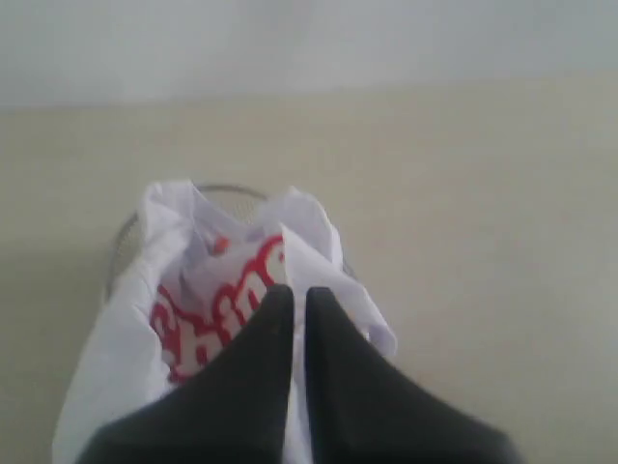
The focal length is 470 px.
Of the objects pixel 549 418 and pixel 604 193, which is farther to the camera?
pixel 604 193

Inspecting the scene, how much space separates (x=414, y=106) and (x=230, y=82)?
28.9cm

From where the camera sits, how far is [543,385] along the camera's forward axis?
460 mm

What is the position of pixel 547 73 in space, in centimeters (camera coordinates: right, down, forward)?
(42.5, -24.2, 85.2)

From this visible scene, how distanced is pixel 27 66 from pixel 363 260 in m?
0.51

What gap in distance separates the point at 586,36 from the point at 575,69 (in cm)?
6.2

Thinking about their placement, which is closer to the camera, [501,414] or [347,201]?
[501,414]

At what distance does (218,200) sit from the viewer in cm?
56.6

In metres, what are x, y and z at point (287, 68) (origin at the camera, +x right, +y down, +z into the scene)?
(-0.031, -0.220, 0.738)

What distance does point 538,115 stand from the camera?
2.477 ft

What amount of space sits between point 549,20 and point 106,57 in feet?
2.25

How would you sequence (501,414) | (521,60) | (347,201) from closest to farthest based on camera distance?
(501,414), (347,201), (521,60)

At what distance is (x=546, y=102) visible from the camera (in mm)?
779

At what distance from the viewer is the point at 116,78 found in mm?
679

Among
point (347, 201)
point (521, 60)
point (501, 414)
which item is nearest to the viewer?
point (501, 414)

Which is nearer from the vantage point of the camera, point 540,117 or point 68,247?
point 68,247

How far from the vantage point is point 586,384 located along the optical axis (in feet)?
1.53

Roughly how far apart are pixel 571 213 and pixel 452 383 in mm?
306

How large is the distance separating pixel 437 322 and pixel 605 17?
0.66 metres

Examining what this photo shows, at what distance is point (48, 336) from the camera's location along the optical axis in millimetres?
450

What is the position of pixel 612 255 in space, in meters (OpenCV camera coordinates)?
(0.366, 0.054, 0.575)

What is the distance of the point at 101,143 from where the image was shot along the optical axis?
0.64m

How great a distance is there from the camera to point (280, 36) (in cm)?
69.3
